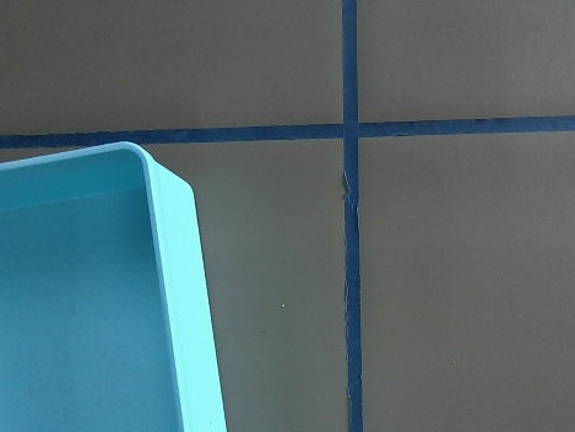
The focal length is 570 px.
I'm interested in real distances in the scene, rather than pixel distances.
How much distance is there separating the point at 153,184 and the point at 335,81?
158 millimetres

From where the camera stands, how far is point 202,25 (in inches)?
16.30

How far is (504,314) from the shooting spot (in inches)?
14.85

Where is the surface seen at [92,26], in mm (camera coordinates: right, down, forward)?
(-141, -138, 426)

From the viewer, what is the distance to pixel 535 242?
1.232 ft

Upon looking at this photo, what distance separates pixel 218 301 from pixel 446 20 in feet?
0.832

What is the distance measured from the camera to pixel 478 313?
0.380m

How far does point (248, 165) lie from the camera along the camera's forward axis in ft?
1.331

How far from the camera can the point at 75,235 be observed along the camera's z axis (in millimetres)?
418

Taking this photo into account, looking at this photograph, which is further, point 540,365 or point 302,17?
point 302,17

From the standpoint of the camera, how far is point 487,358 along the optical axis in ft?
1.239

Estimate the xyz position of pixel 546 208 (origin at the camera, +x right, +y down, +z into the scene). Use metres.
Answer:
(0.176, -0.005, 0.375)

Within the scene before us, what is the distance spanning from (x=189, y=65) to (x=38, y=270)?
0.601 feet

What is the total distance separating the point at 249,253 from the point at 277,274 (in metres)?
0.025

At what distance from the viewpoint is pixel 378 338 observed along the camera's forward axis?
38.9 centimetres

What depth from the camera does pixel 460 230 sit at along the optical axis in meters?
0.383

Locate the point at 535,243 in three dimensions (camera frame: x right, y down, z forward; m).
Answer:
(0.169, 0.019, 0.376)

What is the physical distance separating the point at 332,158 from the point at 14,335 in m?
0.263

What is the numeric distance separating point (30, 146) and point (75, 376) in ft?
0.557

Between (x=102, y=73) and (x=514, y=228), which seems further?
(x=102, y=73)
